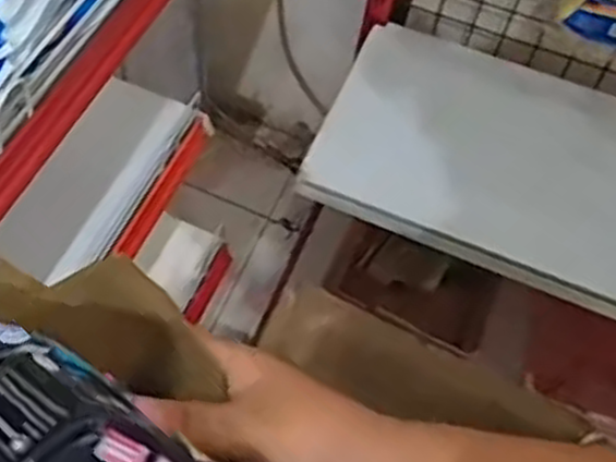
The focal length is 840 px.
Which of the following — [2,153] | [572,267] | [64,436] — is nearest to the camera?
[64,436]

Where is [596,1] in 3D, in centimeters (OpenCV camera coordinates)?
(34.0, -27.6, 104.3)

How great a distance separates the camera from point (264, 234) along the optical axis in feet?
5.572

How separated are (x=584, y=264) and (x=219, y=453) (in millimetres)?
946

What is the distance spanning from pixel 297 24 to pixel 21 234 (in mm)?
651

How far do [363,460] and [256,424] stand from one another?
0.166ft

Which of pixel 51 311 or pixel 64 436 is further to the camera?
pixel 51 311

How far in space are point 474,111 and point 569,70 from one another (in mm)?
160

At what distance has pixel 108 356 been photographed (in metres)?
0.392

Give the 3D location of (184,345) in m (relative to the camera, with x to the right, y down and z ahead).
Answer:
(-0.057, 0.052, 0.389)

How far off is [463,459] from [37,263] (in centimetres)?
91.6

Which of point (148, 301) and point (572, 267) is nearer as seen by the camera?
point (148, 301)

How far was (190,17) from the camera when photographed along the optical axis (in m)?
1.491

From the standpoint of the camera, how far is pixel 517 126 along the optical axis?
4.119 ft

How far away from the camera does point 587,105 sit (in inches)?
50.06

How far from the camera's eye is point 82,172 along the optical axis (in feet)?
3.885

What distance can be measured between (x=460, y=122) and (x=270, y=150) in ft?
1.954

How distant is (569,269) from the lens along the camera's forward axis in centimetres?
121.7

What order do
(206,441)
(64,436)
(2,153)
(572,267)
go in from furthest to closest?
1. (572,267)
2. (2,153)
3. (206,441)
4. (64,436)

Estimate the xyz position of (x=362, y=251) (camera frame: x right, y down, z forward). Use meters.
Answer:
(0.089, 0.032, 1.507)

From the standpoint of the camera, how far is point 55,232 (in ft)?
3.931

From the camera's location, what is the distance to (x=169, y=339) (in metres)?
0.389
